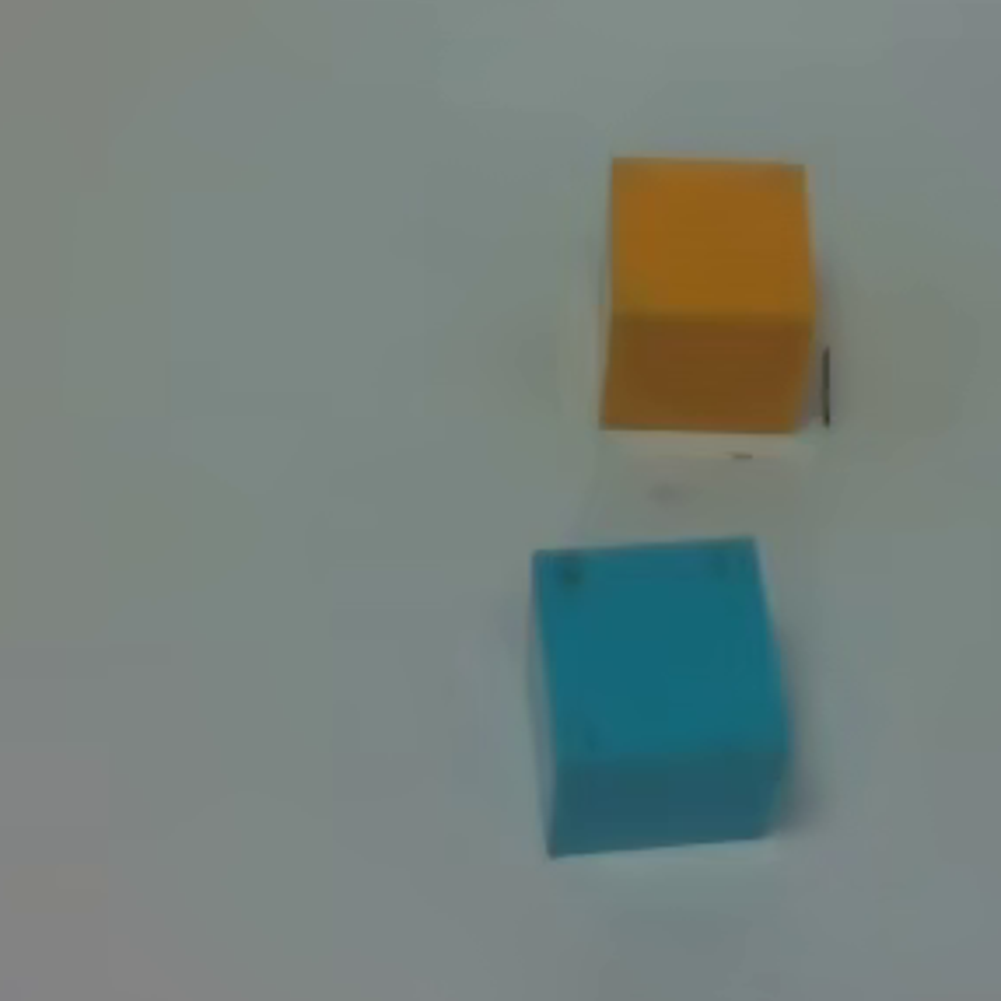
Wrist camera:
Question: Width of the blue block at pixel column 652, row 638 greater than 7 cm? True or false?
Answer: false

